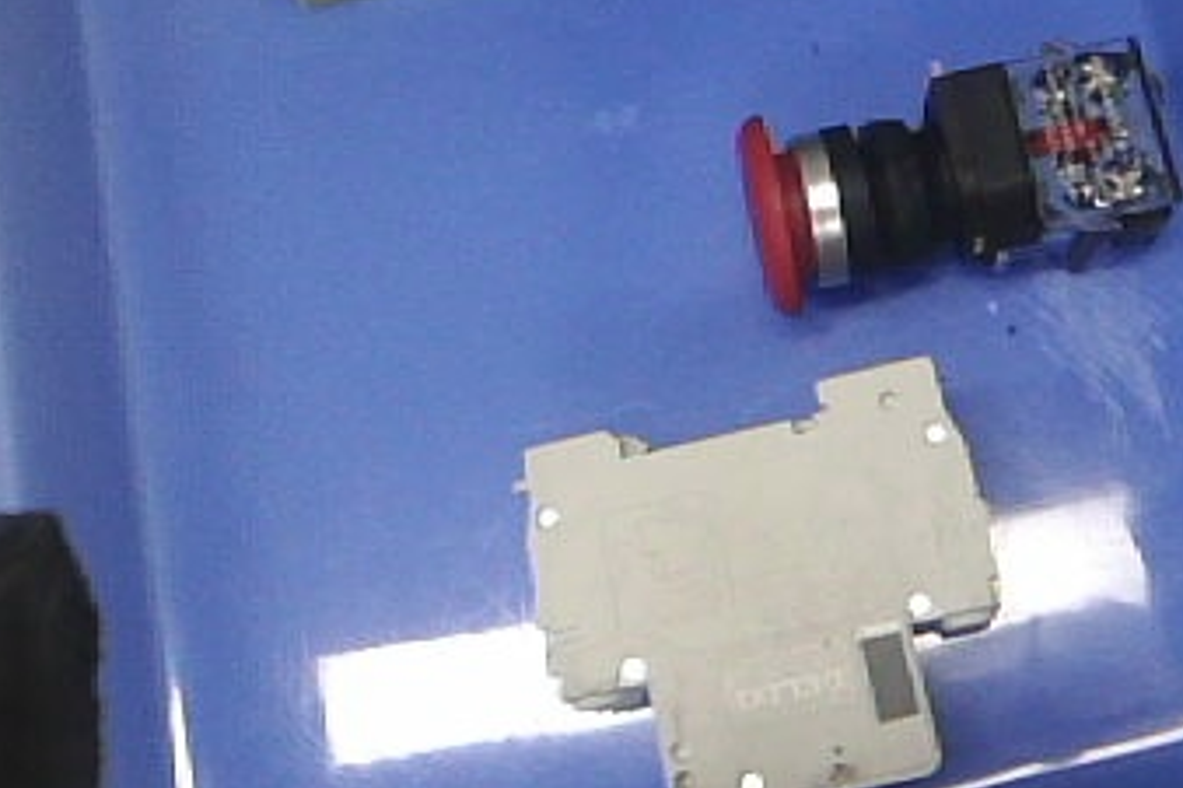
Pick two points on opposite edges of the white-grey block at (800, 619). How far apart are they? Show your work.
Physical span ~ 7.5 cm
Edge pixels: (549, 679), (995, 573)
Span in pixels = sqrt((995 - 549)**2 + (679 - 573)**2) = 458 px
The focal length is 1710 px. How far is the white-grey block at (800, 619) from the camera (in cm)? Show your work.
Depth = focal length * physical span / span in pixels = 1710 * 7.5 / 458 = 28.0 cm
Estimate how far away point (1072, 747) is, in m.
0.30
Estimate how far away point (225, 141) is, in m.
0.35
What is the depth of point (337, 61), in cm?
35.3
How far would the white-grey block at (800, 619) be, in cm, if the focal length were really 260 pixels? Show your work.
Depth = focal length * physical span / span in pixels = 260 * 7.5 / 458 = 4.3 cm
